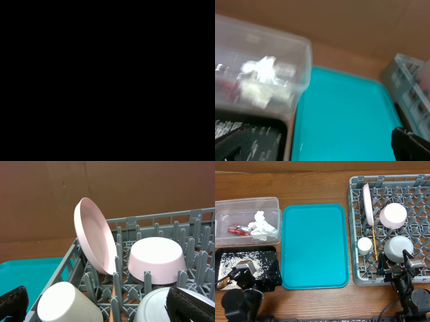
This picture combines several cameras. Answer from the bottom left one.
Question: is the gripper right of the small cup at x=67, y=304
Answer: yep

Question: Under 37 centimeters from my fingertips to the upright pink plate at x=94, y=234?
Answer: yep

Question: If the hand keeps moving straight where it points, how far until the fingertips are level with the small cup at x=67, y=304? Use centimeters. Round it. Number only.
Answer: 6

